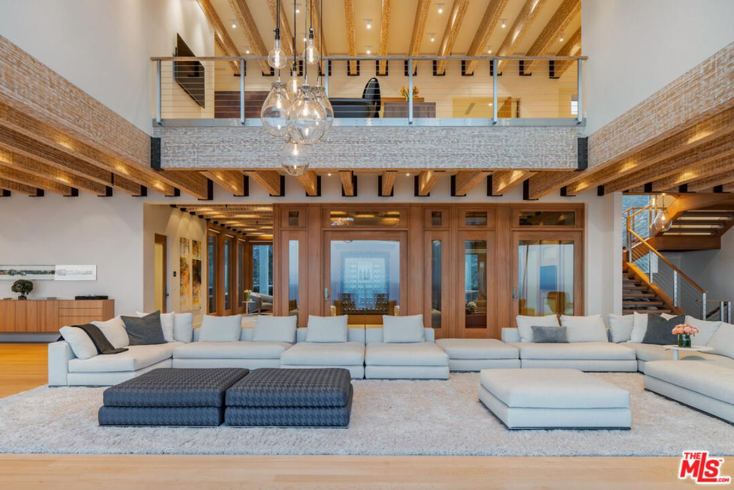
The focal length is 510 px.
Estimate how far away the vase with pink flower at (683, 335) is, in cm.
622.7
